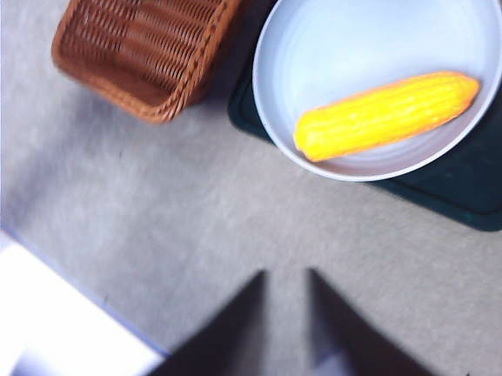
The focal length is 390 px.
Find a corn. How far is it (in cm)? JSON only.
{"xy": [393, 112], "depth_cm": 29.5}
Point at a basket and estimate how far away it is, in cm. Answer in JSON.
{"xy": [148, 54], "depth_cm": 42.7}
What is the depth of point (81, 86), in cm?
47.8
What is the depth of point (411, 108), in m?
0.29
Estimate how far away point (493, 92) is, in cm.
28.0
